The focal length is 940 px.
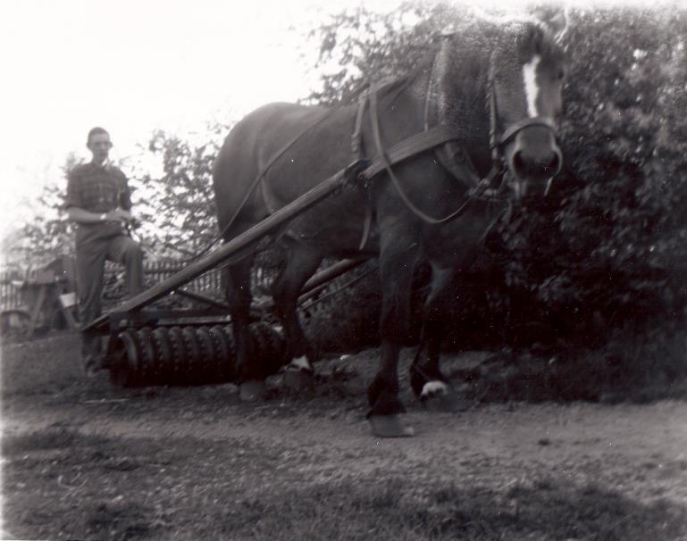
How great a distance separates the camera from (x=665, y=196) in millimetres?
5066

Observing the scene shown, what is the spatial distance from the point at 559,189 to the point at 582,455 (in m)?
2.35

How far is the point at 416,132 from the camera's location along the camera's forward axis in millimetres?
4934

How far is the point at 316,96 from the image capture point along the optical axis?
7430 millimetres

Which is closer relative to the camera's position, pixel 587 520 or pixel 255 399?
pixel 587 520

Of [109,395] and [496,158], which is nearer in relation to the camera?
[496,158]

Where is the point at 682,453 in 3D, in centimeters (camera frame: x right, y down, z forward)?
(141, 76, 393)

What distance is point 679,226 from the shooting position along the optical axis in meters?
5.13

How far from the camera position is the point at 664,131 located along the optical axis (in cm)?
492

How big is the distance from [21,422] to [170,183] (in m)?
4.21

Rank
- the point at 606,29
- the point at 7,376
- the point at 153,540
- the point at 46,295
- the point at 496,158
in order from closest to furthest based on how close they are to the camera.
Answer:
the point at 153,540 → the point at 496,158 → the point at 606,29 → the point at 7,376 → the point at 46,295

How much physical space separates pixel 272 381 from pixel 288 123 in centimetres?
201

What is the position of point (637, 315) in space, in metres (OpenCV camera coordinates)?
(1.81, 0.28, 5.80)

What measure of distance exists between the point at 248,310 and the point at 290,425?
1692mm

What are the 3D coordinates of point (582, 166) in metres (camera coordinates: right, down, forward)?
(1.39, -0.61, 5.49)

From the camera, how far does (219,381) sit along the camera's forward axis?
679 centimetres

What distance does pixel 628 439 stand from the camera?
13.9 feet

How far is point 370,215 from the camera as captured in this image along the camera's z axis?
5125mm

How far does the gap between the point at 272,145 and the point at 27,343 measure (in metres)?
6.30

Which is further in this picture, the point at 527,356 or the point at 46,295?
the point at 46,295

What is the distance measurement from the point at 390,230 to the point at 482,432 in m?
1.12

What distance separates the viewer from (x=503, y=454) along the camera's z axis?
4113 millimetres

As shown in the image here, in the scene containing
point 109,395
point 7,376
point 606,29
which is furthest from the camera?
point 7,376
